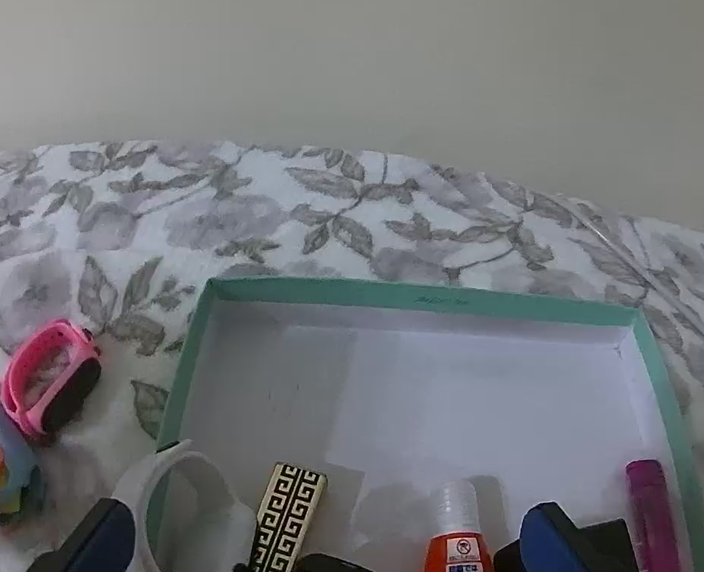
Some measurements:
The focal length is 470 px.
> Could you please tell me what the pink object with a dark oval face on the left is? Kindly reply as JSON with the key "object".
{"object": "fitness band"}
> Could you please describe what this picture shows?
A shallow white tray with a green rim sits on a floral fabric and holds several small items, including an orange bottle with a white cap, with a pink wristband lying outside it and the dark tips of a gripper at the bottom edge.
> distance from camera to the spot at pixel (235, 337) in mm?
The camera is 228 mm from the spot at pixel (235, 337).
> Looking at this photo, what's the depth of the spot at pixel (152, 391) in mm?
Depth: 208 mm.
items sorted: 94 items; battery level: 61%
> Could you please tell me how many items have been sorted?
94 items have been sorted.
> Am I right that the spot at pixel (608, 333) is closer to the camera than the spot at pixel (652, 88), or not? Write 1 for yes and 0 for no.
1
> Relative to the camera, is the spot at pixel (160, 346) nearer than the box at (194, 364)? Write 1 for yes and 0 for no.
0
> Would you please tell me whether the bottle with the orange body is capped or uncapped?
Capped
